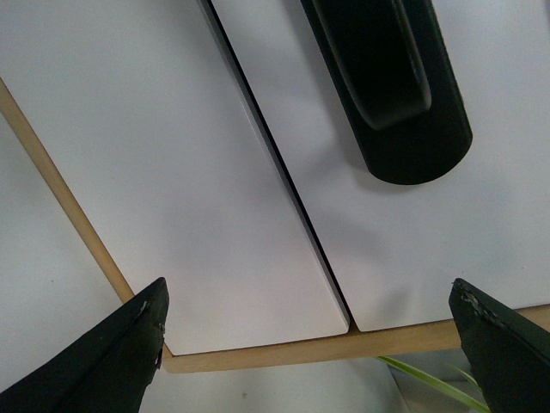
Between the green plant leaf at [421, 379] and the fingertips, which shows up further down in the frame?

the green plant leaf at [421, 379]

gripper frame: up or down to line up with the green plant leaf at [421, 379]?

down

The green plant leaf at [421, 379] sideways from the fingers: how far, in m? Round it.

0.13 metres right

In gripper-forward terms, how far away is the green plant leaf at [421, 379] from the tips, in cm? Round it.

12 centimetres

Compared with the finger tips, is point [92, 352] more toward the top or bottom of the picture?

bottom

